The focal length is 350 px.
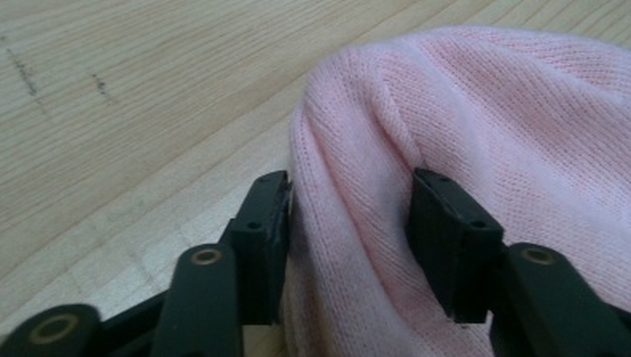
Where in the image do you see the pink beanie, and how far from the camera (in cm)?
(488, 147), 10.6 cm

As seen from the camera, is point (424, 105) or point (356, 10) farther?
point (356, 10)

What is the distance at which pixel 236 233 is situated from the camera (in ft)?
0.231

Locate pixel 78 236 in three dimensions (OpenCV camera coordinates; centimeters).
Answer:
(-8.1, 2.0, 11.7)

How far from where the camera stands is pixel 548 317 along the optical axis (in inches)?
2.02

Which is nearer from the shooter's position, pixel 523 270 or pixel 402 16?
pixel 523 270

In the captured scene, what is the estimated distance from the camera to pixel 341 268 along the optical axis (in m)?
0.086

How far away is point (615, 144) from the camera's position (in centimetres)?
10.6

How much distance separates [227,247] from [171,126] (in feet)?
0.262

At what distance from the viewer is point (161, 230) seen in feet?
0.396

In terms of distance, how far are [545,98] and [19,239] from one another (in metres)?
0.174

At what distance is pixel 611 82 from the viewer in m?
0.101

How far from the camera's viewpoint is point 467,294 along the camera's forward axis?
0.243ft

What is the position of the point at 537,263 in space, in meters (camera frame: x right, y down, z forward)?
(0.042, 0.016, 0.064)

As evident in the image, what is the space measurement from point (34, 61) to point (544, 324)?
0.178 metres

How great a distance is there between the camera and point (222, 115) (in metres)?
0.136

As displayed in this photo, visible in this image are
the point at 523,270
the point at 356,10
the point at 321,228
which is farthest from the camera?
the point at 356,10

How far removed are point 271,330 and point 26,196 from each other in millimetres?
96
